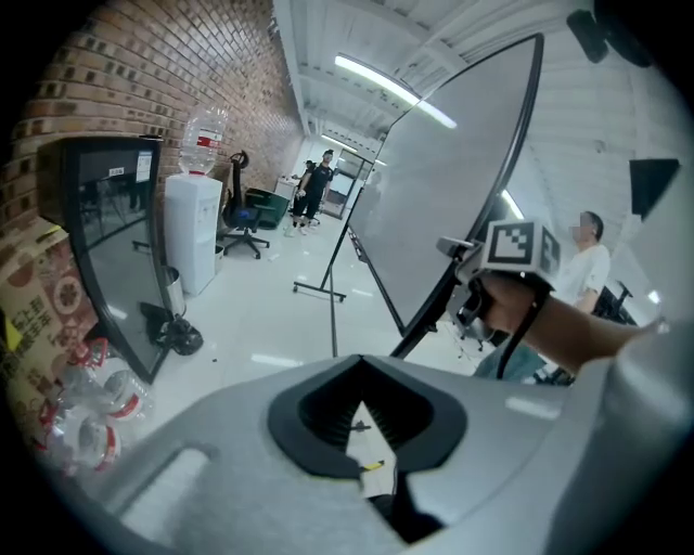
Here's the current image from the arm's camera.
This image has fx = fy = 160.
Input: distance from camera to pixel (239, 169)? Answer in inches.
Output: About 43.8 in.
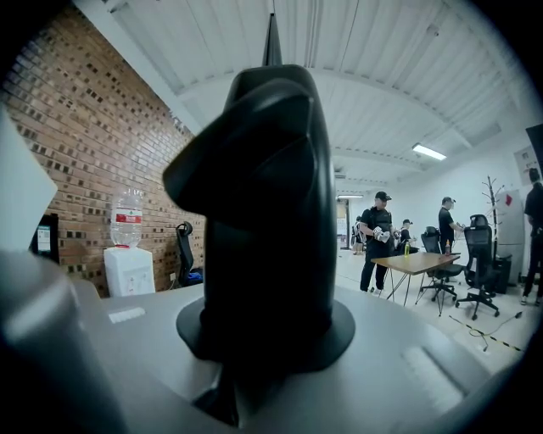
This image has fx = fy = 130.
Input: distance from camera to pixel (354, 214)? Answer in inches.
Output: About 182.7 in.
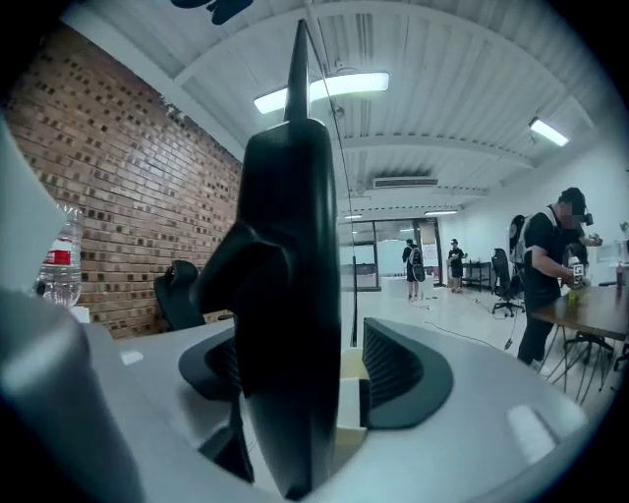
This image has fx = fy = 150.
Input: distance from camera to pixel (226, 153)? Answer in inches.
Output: About 52.8 in.
